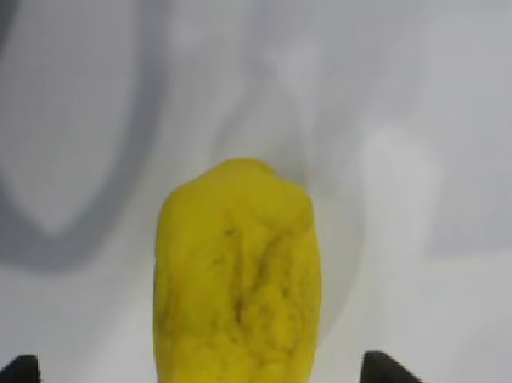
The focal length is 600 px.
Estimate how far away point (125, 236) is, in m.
0.188
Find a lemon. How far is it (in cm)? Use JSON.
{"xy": [236, 298], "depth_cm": 13.6}
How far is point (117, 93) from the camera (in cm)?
18.3
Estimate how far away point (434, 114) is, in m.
0.162
